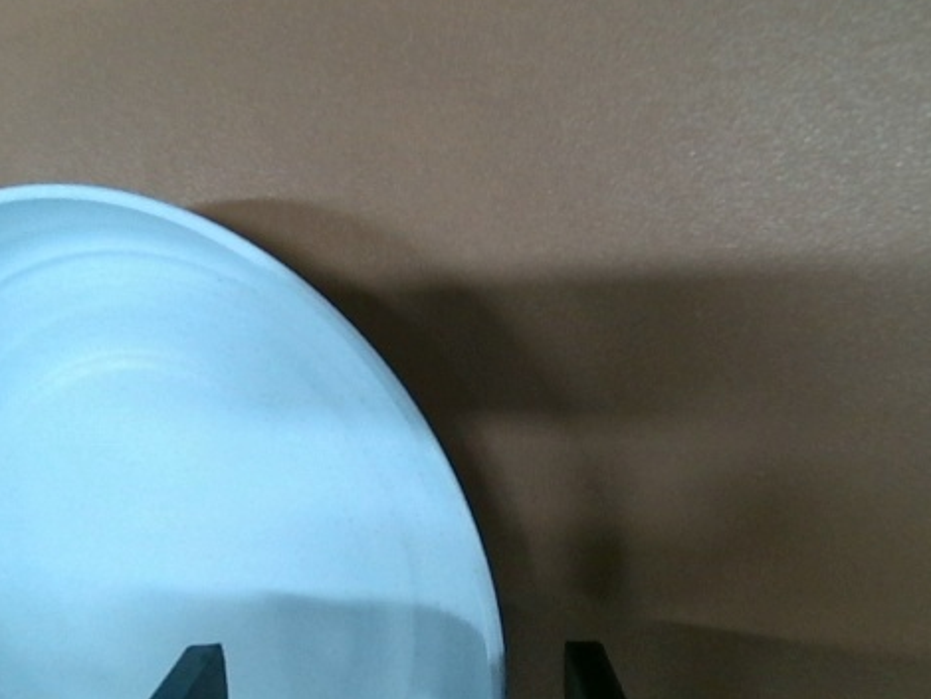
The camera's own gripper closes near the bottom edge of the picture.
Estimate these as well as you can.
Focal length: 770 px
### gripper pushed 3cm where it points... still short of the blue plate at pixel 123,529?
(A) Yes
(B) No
(A) Yes

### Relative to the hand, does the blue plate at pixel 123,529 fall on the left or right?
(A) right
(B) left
(B) left

